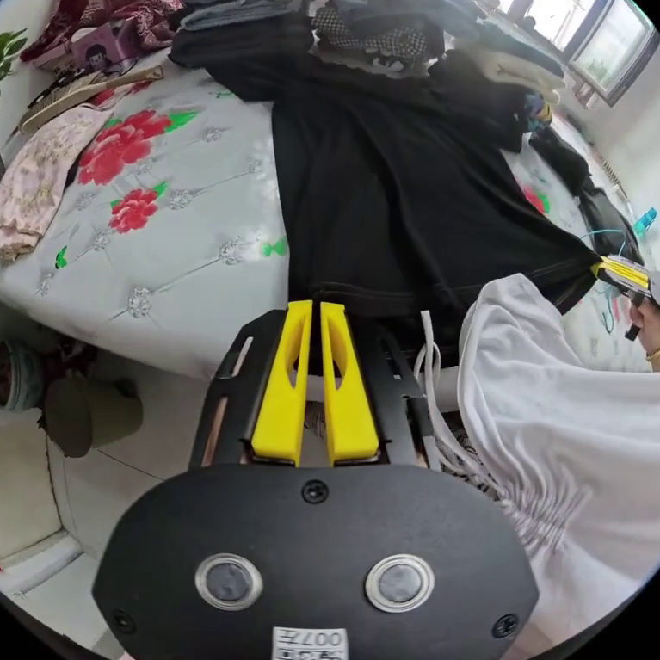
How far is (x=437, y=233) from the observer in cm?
28.9

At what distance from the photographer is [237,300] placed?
0.779ft

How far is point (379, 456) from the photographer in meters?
0.066

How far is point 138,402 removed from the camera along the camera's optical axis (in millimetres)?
871

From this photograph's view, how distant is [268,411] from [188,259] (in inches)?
9.36

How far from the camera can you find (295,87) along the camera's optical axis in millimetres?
295

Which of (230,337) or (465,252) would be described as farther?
(465,252)

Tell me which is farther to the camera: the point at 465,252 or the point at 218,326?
the point at 465,252

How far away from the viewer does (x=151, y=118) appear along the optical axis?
0.263 metres

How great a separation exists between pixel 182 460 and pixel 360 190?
1.219 meters

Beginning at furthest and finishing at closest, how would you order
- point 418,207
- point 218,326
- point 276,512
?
point 418,207 → point 218,326 → point 276,512

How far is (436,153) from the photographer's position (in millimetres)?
315

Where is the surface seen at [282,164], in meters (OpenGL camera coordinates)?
(-0.063, 0.221, -0.274)

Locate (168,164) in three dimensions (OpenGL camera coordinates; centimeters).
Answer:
(-24.2, 24.0, -25.6)

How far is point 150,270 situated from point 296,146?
0.254 metres

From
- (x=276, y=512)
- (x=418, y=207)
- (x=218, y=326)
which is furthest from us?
(x=418, y=207)

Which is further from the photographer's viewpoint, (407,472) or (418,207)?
(418,207)

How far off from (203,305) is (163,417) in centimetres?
101.7

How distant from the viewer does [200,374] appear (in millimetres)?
248

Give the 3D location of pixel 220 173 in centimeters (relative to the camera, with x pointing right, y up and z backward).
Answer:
(-15.0, 21.2, -26.7)

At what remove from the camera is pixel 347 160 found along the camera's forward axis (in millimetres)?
285

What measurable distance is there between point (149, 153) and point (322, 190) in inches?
11.81

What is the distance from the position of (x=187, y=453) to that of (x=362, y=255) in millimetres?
1129
